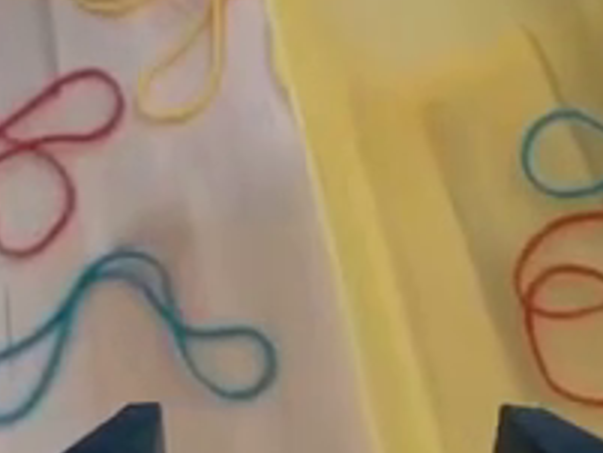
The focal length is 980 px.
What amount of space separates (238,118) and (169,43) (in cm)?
5.1

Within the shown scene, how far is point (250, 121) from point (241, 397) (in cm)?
10.6

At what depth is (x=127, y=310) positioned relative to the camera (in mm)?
343

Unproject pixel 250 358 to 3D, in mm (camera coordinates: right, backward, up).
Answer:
(-17, -321, -44)

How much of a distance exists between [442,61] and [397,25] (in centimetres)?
2.3

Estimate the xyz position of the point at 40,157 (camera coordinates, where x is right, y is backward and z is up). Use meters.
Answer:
(-0.104, -0.386, 0.027)

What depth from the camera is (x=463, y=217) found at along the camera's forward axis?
1.051 feet

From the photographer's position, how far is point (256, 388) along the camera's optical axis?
31.5cm

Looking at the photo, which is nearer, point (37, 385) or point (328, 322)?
point (328, 322)

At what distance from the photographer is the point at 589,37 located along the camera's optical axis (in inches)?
13.18

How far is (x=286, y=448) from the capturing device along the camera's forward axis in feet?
0.994

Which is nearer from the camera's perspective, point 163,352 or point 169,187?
point 163,352

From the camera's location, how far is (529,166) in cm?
32.1

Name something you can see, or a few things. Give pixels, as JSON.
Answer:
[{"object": "yellow bin", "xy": [346, 325]}]

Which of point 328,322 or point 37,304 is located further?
point 37,304

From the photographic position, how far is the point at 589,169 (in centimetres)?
31.4

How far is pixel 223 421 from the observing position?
0.313 metres

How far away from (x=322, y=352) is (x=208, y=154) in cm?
9.2
